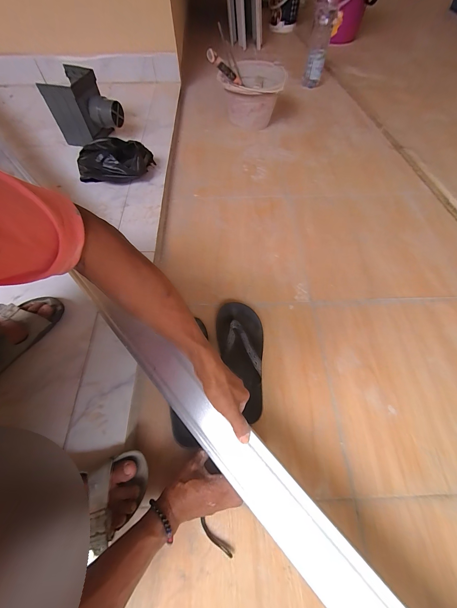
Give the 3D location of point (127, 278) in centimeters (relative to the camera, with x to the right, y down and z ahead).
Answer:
(-11.3, -2.9, 28.1)

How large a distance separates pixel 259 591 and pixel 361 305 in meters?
0.568

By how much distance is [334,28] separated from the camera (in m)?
1.268

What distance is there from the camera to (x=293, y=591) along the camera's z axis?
0.389 meters

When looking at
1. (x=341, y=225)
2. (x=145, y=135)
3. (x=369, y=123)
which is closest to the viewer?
(x=341, y=225)

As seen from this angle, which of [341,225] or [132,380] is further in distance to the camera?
[341,225]

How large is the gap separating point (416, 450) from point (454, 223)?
64.5 cm

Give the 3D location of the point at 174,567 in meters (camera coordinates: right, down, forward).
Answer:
(-0.085, 0.419, 0.400)

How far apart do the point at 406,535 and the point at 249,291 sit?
1.708 ft

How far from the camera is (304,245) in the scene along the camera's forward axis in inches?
27.59

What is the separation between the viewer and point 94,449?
445mm

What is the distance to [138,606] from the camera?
37.8cm

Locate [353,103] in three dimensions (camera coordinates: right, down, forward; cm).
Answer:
(51.0, -82.0, 102.9)

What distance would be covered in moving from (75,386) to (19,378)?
12.5 cm

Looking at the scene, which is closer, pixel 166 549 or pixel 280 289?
pixel 166 549

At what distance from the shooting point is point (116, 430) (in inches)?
18.31

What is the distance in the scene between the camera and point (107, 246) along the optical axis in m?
0.267

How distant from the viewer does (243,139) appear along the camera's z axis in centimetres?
93.1

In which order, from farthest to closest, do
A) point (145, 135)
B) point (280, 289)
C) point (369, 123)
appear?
point (369, 123) → point (145, 135) → point (280, 289)

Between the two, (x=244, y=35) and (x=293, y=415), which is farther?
(x=244, y=35)

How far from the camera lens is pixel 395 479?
453 mm

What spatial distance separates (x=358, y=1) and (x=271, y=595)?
202.4cm

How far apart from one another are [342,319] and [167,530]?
1.702 ft
